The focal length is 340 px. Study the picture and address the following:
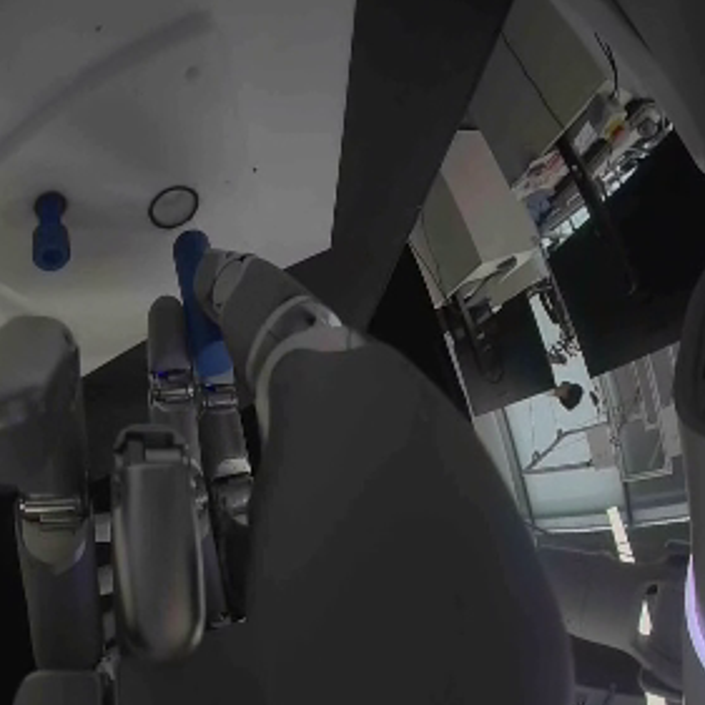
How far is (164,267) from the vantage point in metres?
0.158

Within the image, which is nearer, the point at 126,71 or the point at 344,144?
the point at 126,71

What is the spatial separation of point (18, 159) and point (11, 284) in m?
0.059

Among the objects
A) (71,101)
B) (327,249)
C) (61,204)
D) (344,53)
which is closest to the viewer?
(71,101)

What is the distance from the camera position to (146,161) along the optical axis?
10.2 cm

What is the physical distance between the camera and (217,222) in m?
0.155

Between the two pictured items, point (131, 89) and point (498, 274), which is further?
point (498, 274)

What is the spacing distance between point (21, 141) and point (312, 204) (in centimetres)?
14.9

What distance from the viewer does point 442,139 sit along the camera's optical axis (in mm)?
201

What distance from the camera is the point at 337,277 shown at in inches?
12.11

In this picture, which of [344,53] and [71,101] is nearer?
[71,101]

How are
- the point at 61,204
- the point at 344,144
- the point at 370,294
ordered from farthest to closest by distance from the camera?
the point at 370,294
the point at 344,144
the point at 61,204

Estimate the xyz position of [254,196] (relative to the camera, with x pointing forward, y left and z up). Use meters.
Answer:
(0.157, 0.046, 0.063)

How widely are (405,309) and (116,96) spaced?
154.3 cm

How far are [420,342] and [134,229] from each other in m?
1.520

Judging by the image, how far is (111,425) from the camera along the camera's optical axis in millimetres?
305

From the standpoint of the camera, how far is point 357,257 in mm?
292

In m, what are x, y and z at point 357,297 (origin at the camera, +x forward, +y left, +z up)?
(0.381, -0.006, 0.050)

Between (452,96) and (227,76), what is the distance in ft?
0.415

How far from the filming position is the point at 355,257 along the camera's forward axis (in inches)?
11.45

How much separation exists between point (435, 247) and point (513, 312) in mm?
448

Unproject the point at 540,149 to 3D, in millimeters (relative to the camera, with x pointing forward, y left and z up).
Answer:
(892, -568, 490)

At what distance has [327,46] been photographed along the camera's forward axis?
11.1cm
